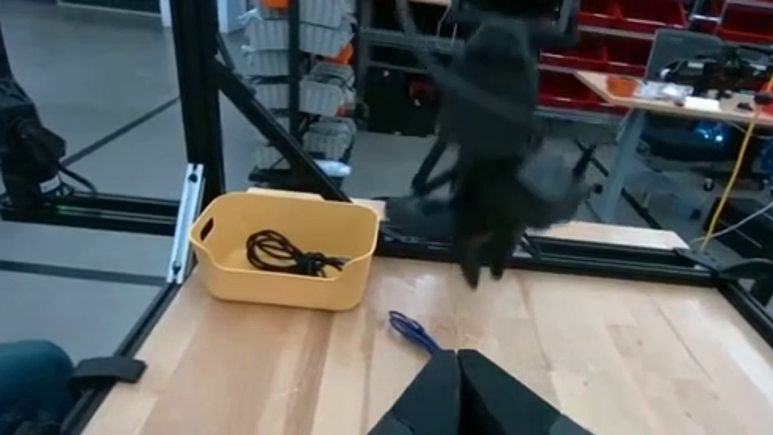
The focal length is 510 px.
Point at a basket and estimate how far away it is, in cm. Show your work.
Location: (330, 227)
Opposite edges: (192, 241), (371, 260)
Size in the image = sqrt((371 - 192)^2 + (260 - 241)^2) = 180 px
Real size ≈ 19.8 cm
Depth = focal length * real size / size in the image = 510 * 19.8 / 180 = 56.1 cm
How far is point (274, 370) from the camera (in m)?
0.482
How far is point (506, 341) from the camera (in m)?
0.558
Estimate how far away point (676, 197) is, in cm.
318.7
